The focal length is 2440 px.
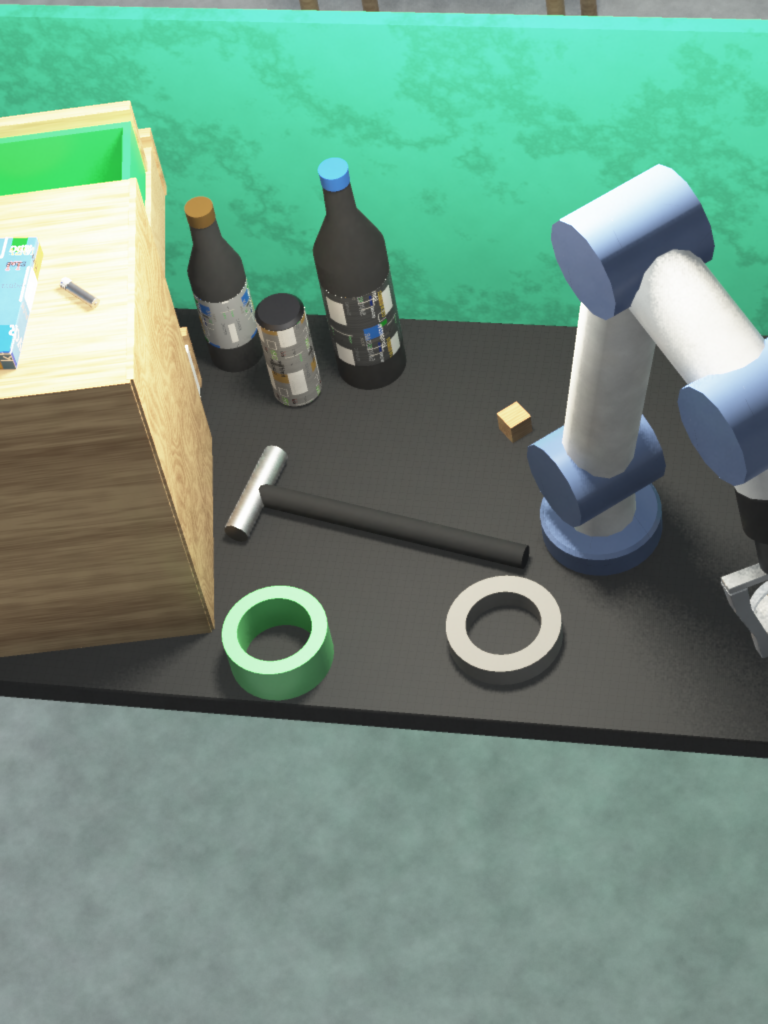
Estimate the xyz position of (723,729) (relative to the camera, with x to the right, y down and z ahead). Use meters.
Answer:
(0.326, 0.209, 2.341)

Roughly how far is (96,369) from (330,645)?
0.413m

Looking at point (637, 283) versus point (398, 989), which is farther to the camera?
point (398, 989)

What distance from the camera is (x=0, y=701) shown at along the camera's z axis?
3.508 m

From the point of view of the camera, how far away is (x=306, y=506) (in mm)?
2539

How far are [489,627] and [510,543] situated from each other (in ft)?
0.301

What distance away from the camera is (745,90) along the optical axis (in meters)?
2.652

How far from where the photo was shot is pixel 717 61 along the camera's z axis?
262.5 centimetres

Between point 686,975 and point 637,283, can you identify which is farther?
point 686,975

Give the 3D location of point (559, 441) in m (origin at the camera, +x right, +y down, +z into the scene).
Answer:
(0.171, -0.069, 2.375)

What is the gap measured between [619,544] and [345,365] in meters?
0.388

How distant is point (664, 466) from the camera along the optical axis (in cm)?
239.7

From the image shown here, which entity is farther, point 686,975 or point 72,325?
point 686,975

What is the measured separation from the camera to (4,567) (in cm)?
238.0

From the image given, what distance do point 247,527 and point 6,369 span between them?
0.418 m

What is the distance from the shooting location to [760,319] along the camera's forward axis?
294.6cm

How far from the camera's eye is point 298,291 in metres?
3.051

